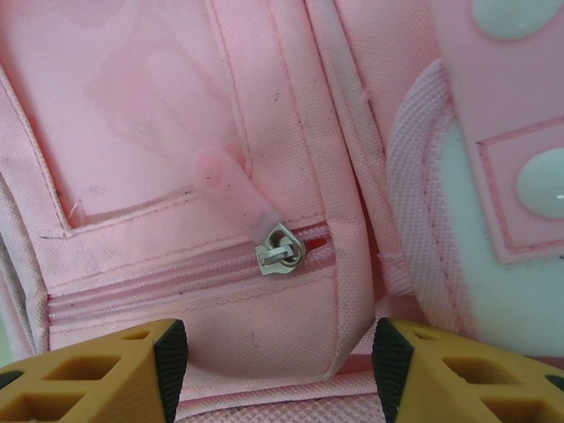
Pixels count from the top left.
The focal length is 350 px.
Looking at this photo's reflection in a mirror, which side of the picture is the bag seen at x=177, y=129 on, right or left?
A. left B. right
B
To hold on to the bag seen at x=177, y=129 for as long as possible while panning, which way should the camera go, right or left?
A. left B. right
A
